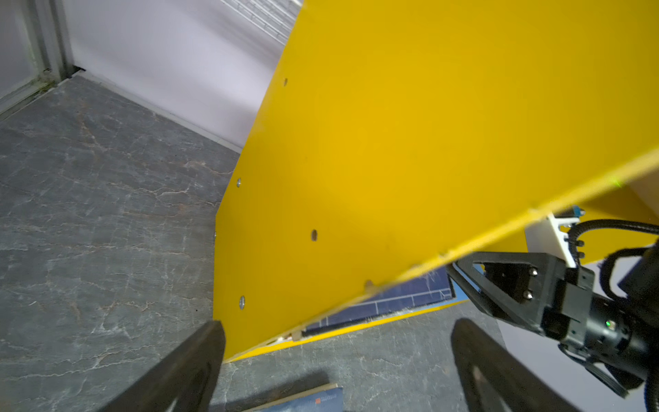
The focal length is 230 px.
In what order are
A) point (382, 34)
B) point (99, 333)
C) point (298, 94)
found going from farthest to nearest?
point (99, 333)
point (298, 94)
point (382, 34)

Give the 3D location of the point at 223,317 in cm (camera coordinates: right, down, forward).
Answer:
(-12.4, 12.2, 26.2)

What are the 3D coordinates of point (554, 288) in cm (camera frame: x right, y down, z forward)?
(19.7, 7.2, 20.6)

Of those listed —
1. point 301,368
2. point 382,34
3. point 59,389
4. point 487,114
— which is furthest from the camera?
point 301,368

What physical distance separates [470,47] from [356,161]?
5.3 cm

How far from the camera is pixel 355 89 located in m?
0.11

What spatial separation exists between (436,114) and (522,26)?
2.6 centimetres

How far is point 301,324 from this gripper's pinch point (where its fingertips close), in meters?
0.04

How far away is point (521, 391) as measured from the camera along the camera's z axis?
0.06m

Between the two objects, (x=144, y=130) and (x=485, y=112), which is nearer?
(x=485, y=112)

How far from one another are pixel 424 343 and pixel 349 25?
0.56 meters

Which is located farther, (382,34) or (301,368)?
(301,368)

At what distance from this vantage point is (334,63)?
0.427ft

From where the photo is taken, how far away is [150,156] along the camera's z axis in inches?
14.68

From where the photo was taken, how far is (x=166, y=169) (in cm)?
37.8

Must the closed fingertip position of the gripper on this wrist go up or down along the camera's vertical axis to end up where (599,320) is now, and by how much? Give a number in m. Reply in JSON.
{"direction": "down", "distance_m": 0.048}

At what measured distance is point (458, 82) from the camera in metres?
0.07

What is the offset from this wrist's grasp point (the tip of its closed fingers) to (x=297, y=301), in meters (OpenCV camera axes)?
(-0.020, 0.002, 0.038)

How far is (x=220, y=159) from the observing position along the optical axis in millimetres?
443

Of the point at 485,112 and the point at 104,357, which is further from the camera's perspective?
the point at 104,357

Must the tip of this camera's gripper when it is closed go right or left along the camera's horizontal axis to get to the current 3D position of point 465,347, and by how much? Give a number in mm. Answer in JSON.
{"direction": "right", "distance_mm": 50}

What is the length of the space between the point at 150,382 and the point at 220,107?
0.48m

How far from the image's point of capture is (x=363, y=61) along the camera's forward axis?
109 millimetres

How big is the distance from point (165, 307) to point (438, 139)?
0.35 m

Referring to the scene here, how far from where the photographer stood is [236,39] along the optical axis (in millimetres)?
368

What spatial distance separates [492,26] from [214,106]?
490 millimetres

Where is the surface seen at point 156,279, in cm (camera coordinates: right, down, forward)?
(-22.8, 9.2, 29.8)
